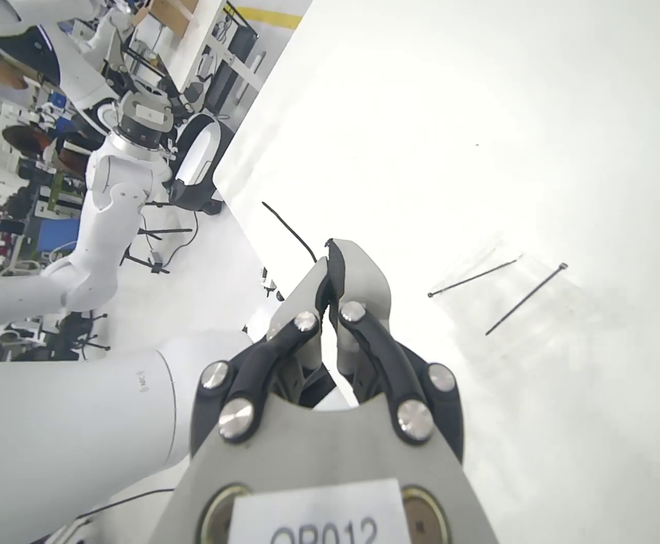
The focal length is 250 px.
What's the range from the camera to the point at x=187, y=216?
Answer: 2303 mm
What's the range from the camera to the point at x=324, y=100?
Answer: 453 mm
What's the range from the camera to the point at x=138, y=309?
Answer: 2719 mm
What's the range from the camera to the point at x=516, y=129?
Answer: 265 mm
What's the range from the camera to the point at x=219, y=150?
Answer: 1622 mm
